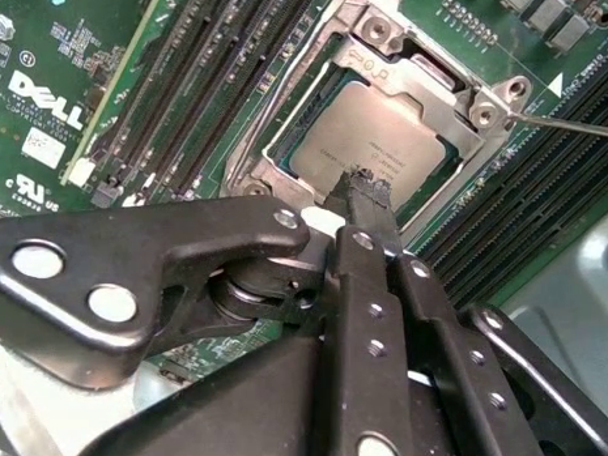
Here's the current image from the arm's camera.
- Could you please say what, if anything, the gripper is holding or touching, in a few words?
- Possibly touching the silver chip.
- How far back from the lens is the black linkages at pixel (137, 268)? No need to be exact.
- 8 cm.
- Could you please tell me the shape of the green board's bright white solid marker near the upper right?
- The white marker is a triangle.
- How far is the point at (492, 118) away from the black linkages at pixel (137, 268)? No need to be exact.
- 13 cm.
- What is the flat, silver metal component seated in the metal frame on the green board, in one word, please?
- Processor
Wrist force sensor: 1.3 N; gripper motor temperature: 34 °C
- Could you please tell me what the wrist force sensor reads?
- The wrist force sensor reads 1.3 N.
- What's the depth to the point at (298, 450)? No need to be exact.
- 7 cm.
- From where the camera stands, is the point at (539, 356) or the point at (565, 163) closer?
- The point at (539, 356).
